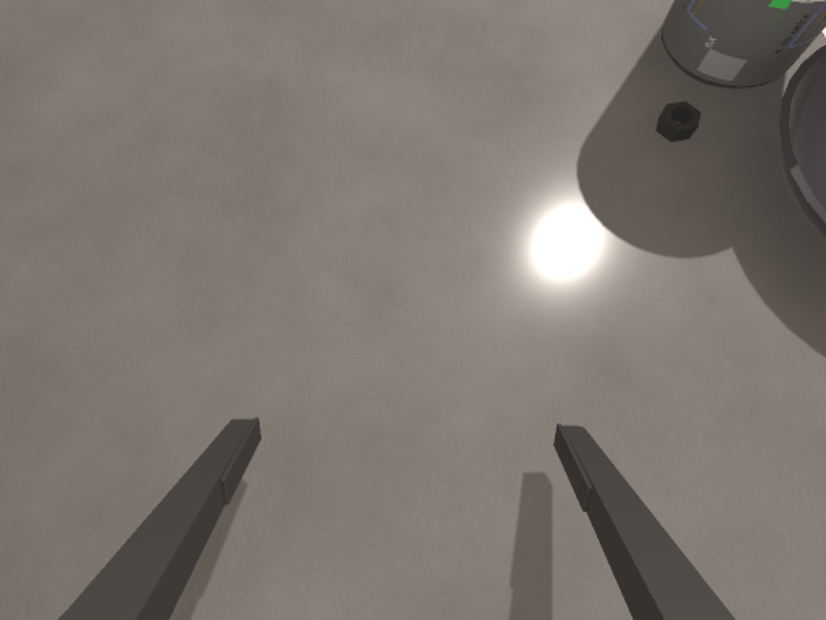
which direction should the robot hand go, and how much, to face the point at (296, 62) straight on left: 5.0 centimetres, then up: 10.5 centimetres
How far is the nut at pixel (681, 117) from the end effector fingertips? about 16.1 centimetres
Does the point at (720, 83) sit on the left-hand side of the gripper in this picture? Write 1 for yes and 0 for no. 0
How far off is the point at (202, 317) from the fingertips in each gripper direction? left: 7.2 centimetres, then up: 1.6 centimetres, then forward: 4.2 centimetres
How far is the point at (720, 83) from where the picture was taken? about 18.0 centimetres
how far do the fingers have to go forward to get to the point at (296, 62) about 12.1 centimetres
